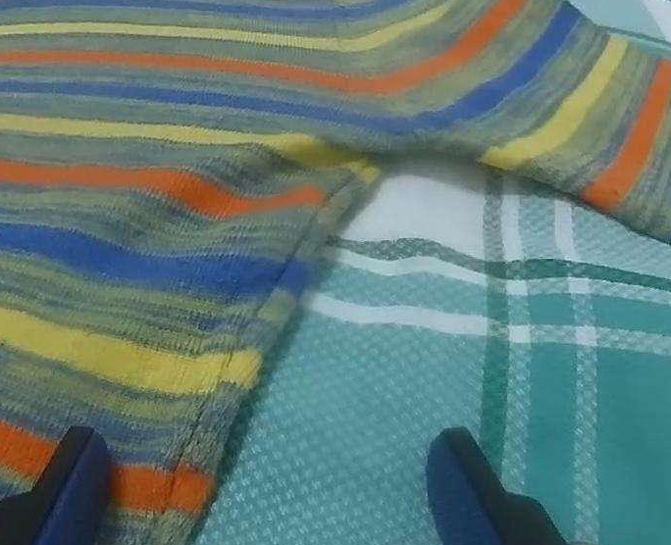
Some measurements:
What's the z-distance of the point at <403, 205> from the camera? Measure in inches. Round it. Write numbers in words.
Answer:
seven inches
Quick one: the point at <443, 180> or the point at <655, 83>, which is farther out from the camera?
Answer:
the point at <655, 83>
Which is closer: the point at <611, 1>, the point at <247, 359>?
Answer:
the point at <247, 359>
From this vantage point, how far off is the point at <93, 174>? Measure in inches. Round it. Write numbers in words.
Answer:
seven inches
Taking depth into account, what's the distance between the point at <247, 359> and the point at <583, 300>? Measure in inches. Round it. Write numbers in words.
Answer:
four inches
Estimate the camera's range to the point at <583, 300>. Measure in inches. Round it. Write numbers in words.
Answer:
six inches
